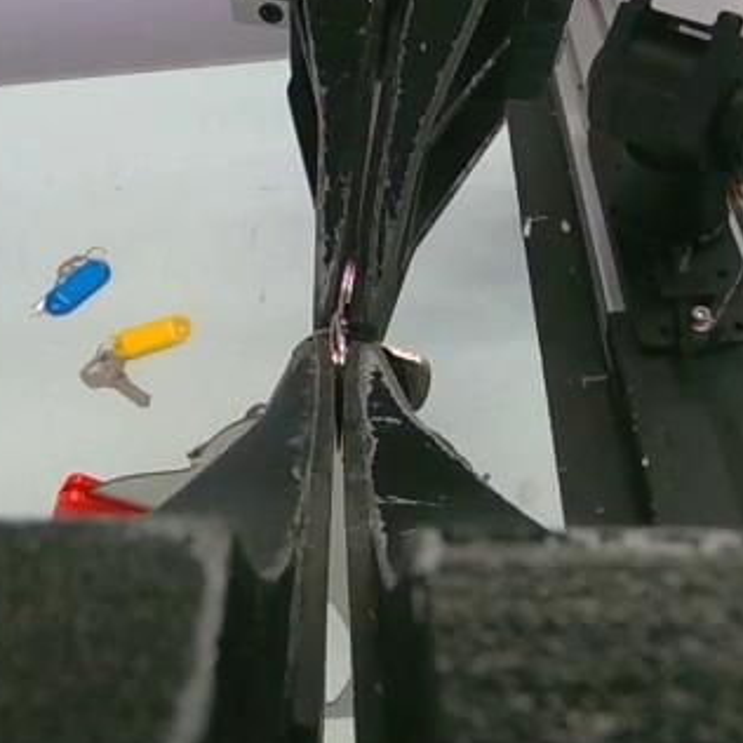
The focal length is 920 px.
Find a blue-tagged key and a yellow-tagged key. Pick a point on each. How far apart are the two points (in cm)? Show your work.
Blue-tagged key: at (83, 271), depth: about 60.6 cm
Yellow-tagged key: at (135, 342), depth: about 55.5 cm
Gap across the image: about 6.2 cm
Depth gap = 60.6 - 55.5 = 5.1 cm
Total distance = sqrt(gap across the image^2 + depth gap^2) = sqrt(6.2^2 + 5.1^2) = 8.0 cm
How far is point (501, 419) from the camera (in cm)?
48.9
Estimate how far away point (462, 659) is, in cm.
3.2
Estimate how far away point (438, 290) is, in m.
0.56
